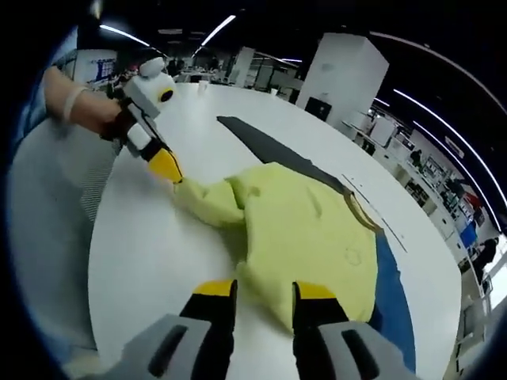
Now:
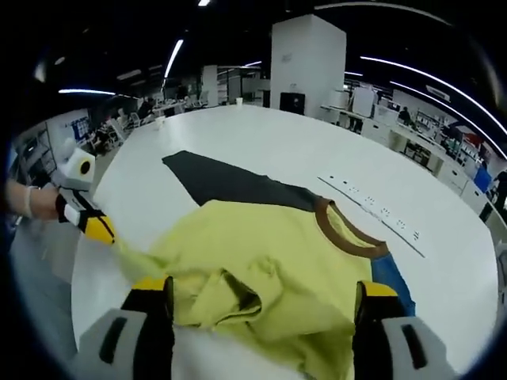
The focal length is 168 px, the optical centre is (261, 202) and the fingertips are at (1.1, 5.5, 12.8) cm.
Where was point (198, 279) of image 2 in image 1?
[267, 214]
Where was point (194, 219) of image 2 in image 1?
[262, 171]
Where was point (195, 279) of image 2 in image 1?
[264, 213]
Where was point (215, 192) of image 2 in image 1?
[272, 158]
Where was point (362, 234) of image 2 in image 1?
[370, 219]
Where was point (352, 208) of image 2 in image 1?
[364, 202]
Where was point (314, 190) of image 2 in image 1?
[341, 181]
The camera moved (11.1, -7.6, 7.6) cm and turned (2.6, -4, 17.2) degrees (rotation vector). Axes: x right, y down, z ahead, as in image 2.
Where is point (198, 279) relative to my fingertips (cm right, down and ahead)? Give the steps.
Same point in image 1: (267, 214)
Lens distortion: too large to triangulate
Depth by eye ≈ 15.7 cm
Right of the camera ≈ -6.8 cm
Down from the camera ≈ 8.3 cm
From the fingertips = (right, down, depth) - fingertips = (-6.8, 8.3, 15.7) - (1.1, 5.5, 12.8) = (-7.9, 2.8, 2.9) cm
Between the fingers? no
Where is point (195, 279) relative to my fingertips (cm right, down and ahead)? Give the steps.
Same point in image 1: (264, 213)
Lens distortion: too large to triangulate
Depth by eye ≈ 15.7 cm
Right of the camera ≈ -7.2 cm
Down from the camera ≈ 8.2 cm
From the fingertips = (right, down, depth) - fingertips = (-7.2, 8.2, 15.7) - (1.1, 5.5, 12.8) = (-8.3, 2.7, 2.9) cm
Between the fingers? no
